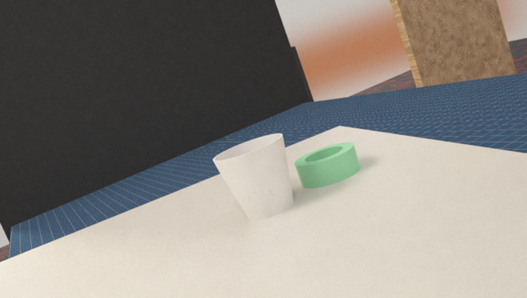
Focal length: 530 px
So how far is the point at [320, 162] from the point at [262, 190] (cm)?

6 cm

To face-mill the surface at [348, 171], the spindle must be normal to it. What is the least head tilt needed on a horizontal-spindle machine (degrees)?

0°

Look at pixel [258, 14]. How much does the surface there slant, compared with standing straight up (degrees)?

0°

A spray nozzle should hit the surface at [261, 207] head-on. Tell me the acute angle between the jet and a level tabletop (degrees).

11°

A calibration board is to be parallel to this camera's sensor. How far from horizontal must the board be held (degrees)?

80°

